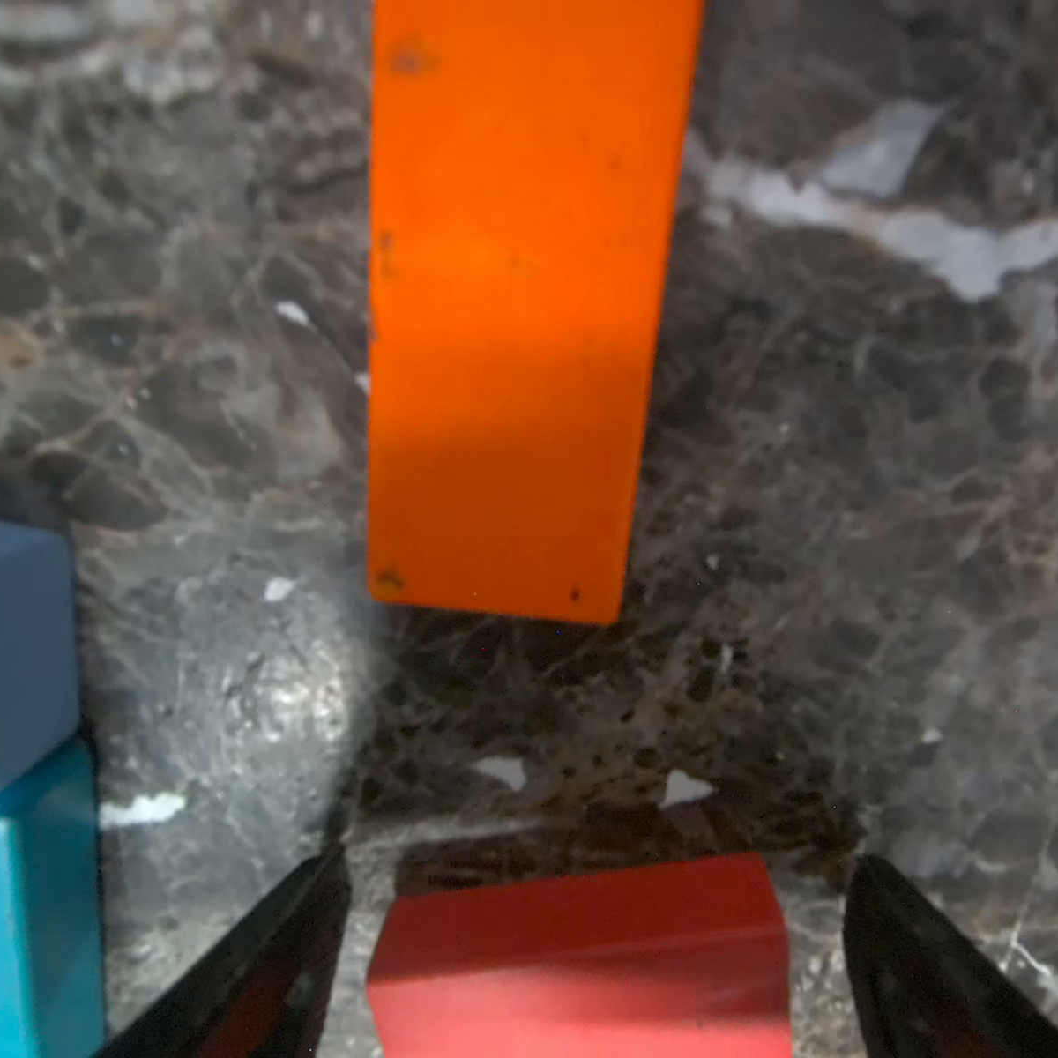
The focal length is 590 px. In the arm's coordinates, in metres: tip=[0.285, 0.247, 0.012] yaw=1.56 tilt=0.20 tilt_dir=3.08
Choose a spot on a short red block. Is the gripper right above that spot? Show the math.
Short red block: at (640, 960)
Spot straight below the gripper: (592, 878)
Offset right in the picture ≈ 0.007 m
Offset up in the picture ≈ 0.002 m
Picture right, in the arm's axes = (cos(yaw), sin(yaw)) = (cos(1.56), sin(1.56)) = (0.011, 1.000)
Picture up, in the arm's axes = (-sin(yaw), cos(yaw)) = (-1.000, 0.011)
Move = offset right * picture right + offset up * picture up = 0.007 * (0.011, 1.000) + 0.002 * (-1.000, 0.011) = (-0.002, 0.007) m
New position = tip + move = (0.285, 0.247) + (-0.002, 0.007) = (0.283, 0.254) m
Length of the move = sqrt((-0.002)^2 + 0.007^2) = 0.007 m
Lined up (within 0.02 m)? 0.007 < 0.02, so yes
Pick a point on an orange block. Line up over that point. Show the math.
Orange block: at (529, 97)
Spot straight below the gripper: (592, 878)
Offset right in the picture ≈ -0.006 m
Offset up in the picture ≈ 0.096 m
Picture right, in the arm's axes = (cos(yaw), sin(yaw)) = (cos(1.56), sin(1.56)) = (0.011, 1.000)
Picture up, in the arm's axes = (-sin(yaw), cos(yaw)) = (-1.000, 0.011)
Move = offset right * picture right + offset up * picture up = -0.006 * (0.011, 1.000) + 0.096 * (-1.000, 0.011) = (-0.096, -0.005) m
New position = tip + move = (0.285, 0.247) + (-0.096, -0.005) = (0.189, 0.242) m
Length of the move = sqrt((-0.096)^2 + (-0.005)^2) = 0.096 m
Lined up already (within 0.02 m)? 0.096 >= 0.02, so no
